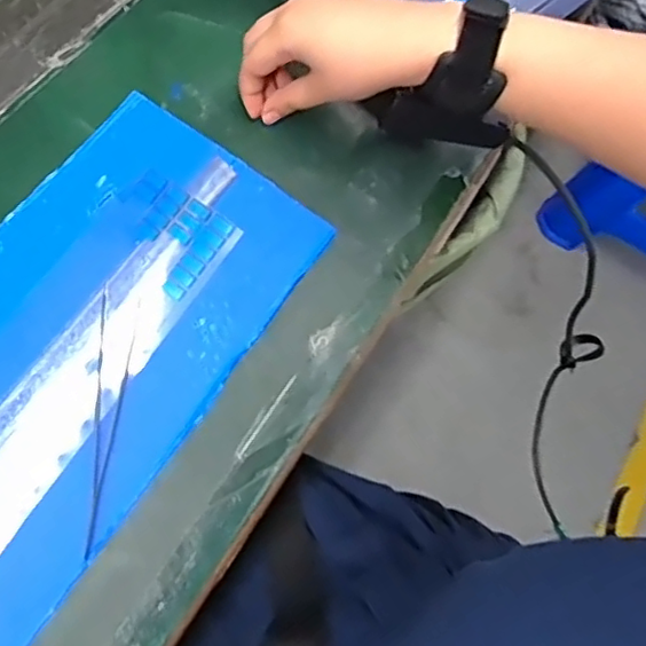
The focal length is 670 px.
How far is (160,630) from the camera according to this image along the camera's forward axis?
336 mm

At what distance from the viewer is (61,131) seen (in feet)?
1.287

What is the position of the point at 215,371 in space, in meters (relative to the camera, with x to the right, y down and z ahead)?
(-0.059, 0.024, 0.368)

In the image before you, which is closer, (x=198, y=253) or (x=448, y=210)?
(x=198, y=253)

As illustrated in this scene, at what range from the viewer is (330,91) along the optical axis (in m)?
0.373

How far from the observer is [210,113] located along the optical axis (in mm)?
415

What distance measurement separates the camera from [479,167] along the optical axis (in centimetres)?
44.6

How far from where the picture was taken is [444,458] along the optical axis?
117.2 centimetres

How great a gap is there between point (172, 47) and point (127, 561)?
311 mm

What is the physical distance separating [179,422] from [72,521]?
68 millimetres

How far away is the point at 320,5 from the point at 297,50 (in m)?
0.032

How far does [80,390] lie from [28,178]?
13.6cm

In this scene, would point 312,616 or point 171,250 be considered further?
point 312,616

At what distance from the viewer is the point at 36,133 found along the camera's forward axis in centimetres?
38.8

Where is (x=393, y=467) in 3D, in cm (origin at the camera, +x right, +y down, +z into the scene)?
(9.1, 20.3, 114.8)

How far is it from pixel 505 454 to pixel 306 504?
0.735m

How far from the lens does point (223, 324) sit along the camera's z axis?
1.230 ft

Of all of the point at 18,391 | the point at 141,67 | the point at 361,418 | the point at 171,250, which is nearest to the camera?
the point at 18,391

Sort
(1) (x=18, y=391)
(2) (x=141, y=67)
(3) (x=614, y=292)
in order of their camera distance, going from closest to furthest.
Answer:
(1) (x=18, y=391), (2) (x=141, y=67), (3) (x=614, y=292)

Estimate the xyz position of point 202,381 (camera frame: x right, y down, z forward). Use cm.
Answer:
(-6.5, 2.9, 36.4)

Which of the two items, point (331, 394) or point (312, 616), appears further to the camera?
point (312, 616)

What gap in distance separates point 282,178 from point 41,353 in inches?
6.96

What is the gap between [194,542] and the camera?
349mm
